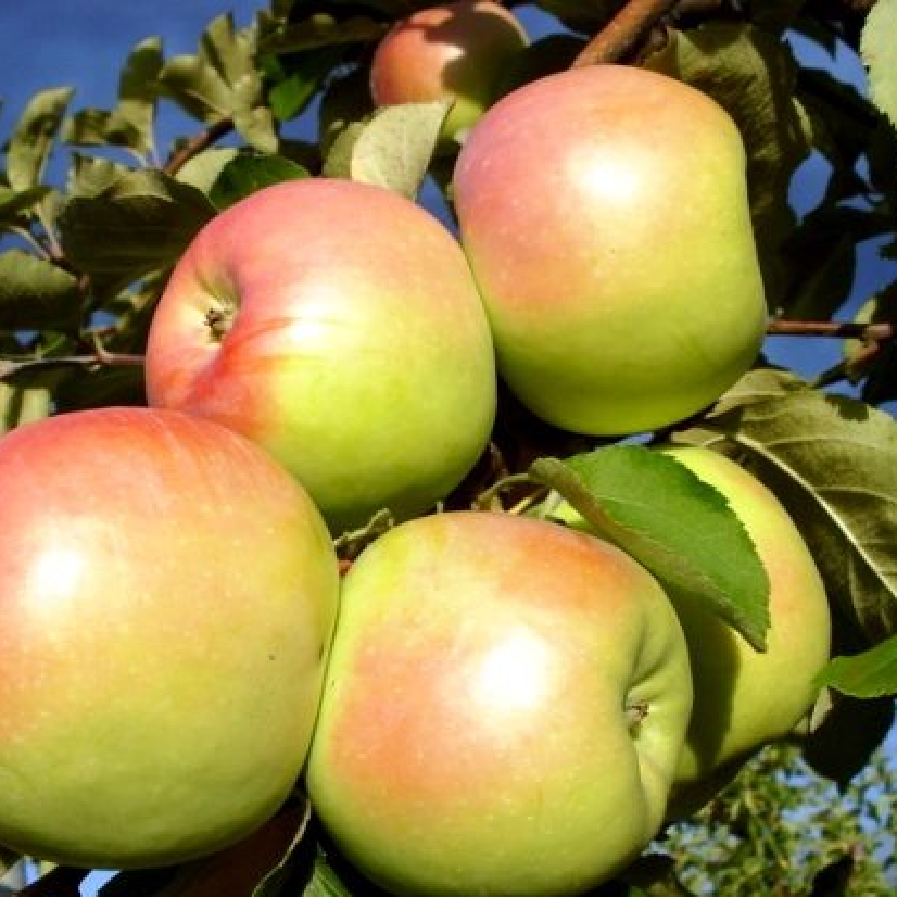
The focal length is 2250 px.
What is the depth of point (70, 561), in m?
0.385
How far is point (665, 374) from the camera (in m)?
0.447
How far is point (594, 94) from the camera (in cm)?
45.7
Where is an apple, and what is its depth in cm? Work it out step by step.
Location: (114, 637)
Edge pixels: (22, 850), (213, 424)
Span in the image = sqrt((213 - 22)^2 + (850 - 424)^2) = 467 px
True span: about 8.1 cm
Depth = focal length * true span / span in the image = 2250 * 8.1 / 467 = 39.0 cm
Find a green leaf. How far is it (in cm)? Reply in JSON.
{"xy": [854, 498], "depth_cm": 48.0}
